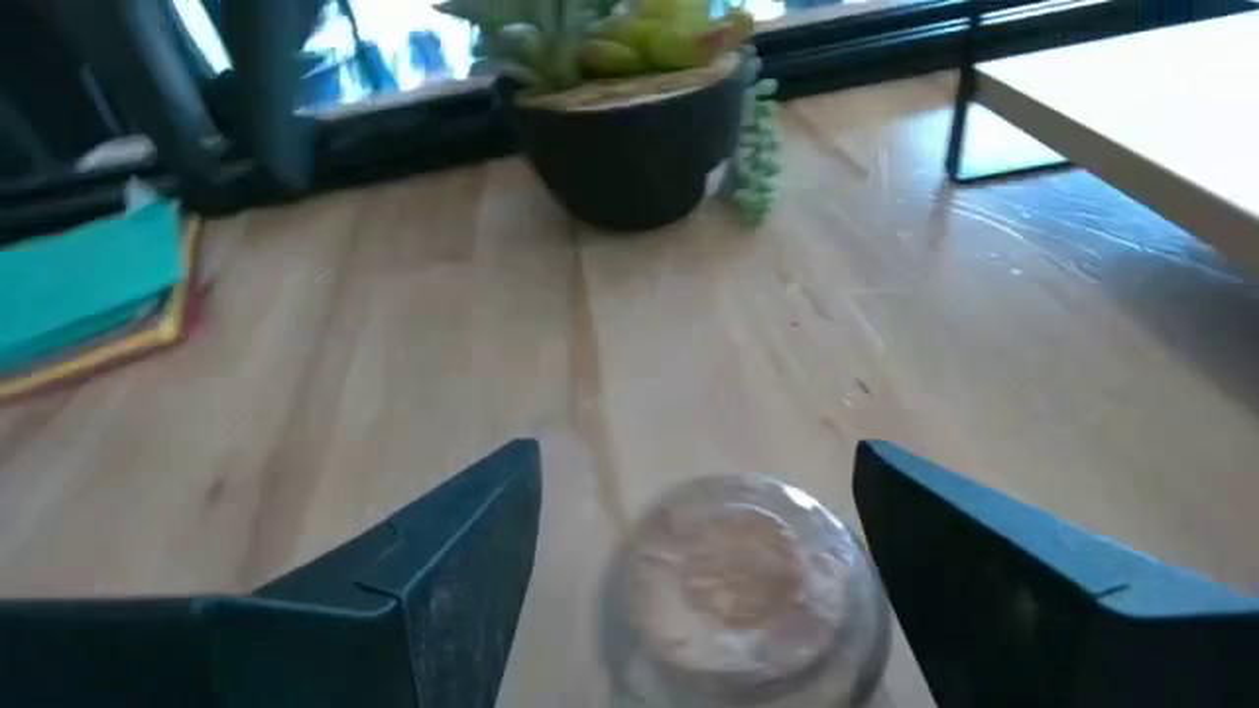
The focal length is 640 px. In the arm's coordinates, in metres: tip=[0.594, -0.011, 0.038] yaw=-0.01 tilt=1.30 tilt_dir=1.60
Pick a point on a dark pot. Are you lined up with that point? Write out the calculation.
Dark pot: at (622, 158)
Where the gripper would land if lowered vertically: (722, 612)
Gap right in the picture ≈ -0.020 m
Gap up in the picture ≈ 0.160 m
Picture right, in the arm's axes = (cos(yaw), sin(yaw)) = (cos(-0.01), sin(-0.01)) = (1.000, -0.010)
Picture up, in the arm's axes = (-sin(yaw), cos(yaw)) = (0.010, 1.000)
Move = gap right × picture right + gap up × picture up = -0.020 × (1.000, -0.010) + 0.160 × (0.010, 1.000) = (-0.018, 0.160) m
Goal = tip + move = (0.594, -0.011) + (-0.018, 0.160) = (0.576, 0.149) m
Distance to move = √((-0.018)² + 0.160²) = 0.161 m
Lined up (within 0.02 m)? 0.161 ≥ 0.02, so no
